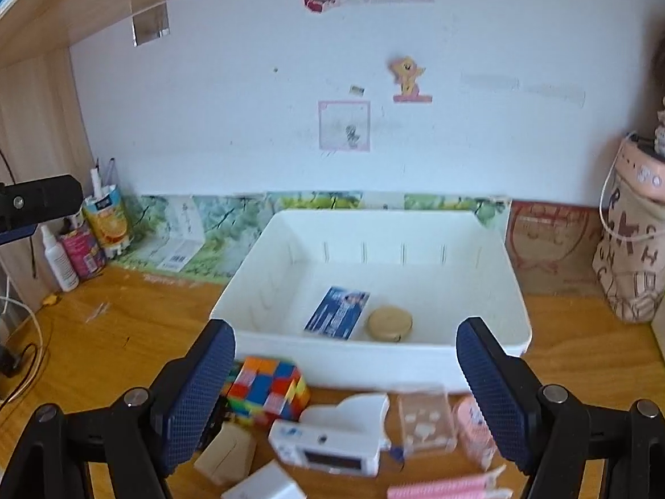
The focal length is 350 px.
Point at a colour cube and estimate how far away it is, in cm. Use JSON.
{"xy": [270, 387], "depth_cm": 28.8}
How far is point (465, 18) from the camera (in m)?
0.356
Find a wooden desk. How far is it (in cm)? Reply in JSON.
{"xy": [597, 373], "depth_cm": 30.2}
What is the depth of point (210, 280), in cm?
52.2
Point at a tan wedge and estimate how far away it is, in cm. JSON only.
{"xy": [225, 453], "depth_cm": 25.6}
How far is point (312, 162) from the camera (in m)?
0.502
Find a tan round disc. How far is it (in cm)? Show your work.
Pixel: (389, 322)
Edge pixels: (365, 324), (413, 324)
Apparent span = 413 - 365 = 48 px
Actual span ~ 5.6 cm
Distance = focal length * actual span / apparent span = 350 * 5.6 / 48 = 40.8 cm
